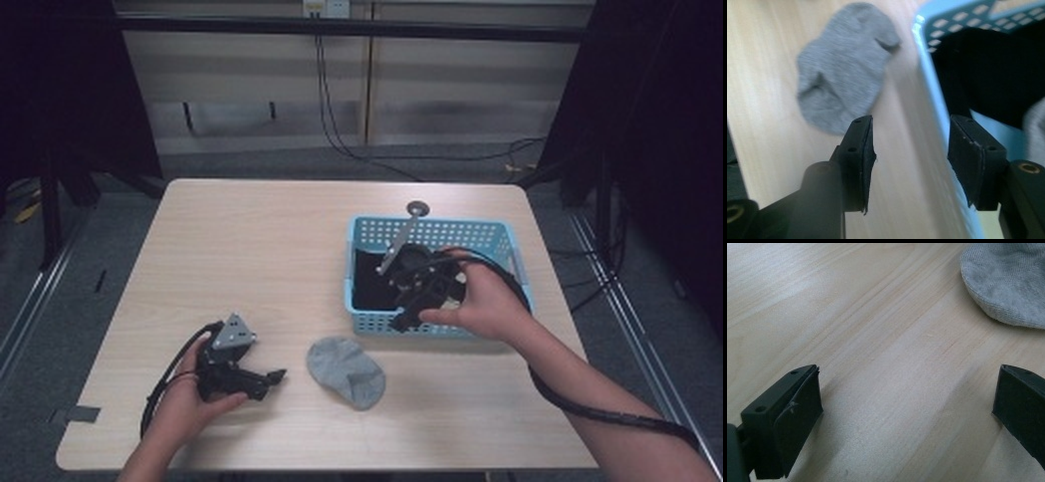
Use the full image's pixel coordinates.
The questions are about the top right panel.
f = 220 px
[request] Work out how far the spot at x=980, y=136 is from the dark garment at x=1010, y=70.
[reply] Between the spot at x=980, y=136 and the dark garment at x=1010, y=70, the distance is 15.8 cm.
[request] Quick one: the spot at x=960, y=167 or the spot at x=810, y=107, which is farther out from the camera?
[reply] From the camera's viewpoint, the farther of the spot at x=810, y=107 and the spot at x=960, y=167 is the spot at x=810, y=107.
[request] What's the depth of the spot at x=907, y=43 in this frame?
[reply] The spot at x=907, y=43 is at a depth of 22.3 cm.
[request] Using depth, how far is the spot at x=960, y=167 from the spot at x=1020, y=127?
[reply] The actual distance between the spot at x=960, y=167 and the spot at x=1020, y=127 is close to 15.5 cm.
